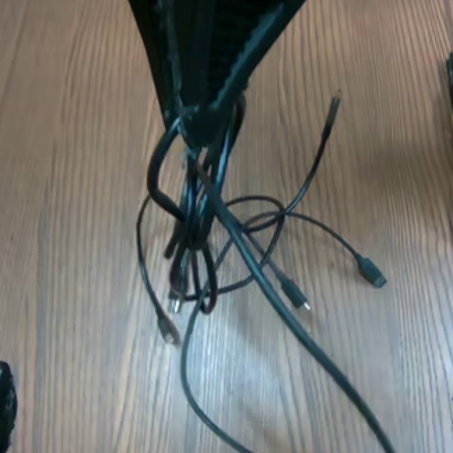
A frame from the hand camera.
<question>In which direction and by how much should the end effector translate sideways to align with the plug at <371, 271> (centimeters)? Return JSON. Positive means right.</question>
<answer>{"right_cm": 13.2}</answer>
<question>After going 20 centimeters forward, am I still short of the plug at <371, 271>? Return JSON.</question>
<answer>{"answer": true}</answer>
